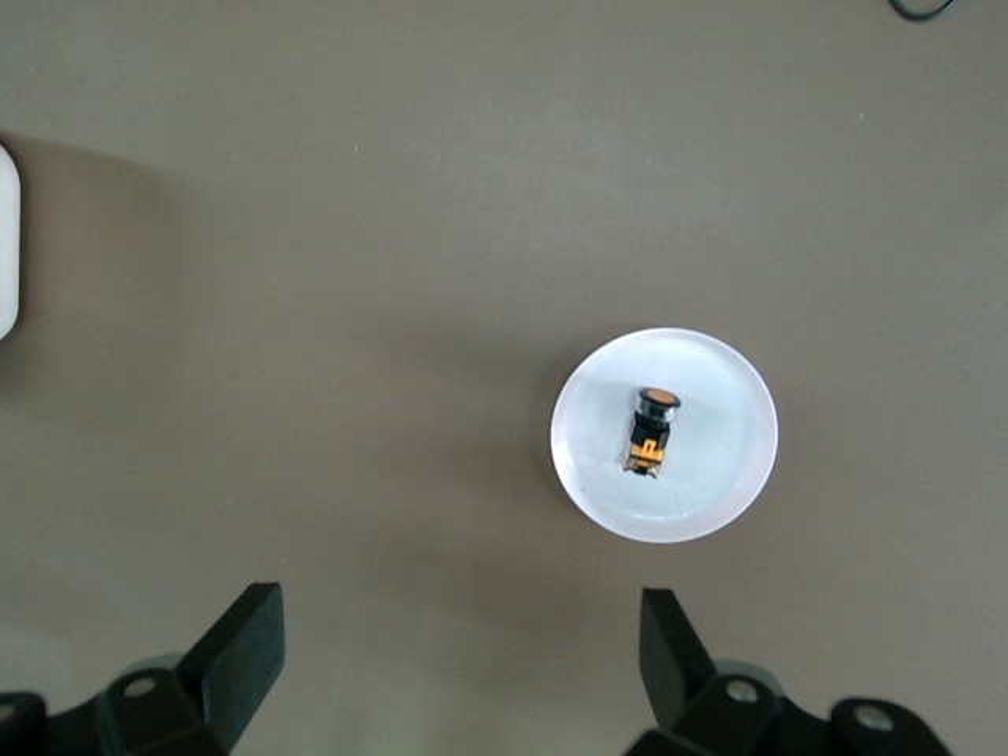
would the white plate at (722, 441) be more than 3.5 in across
yes

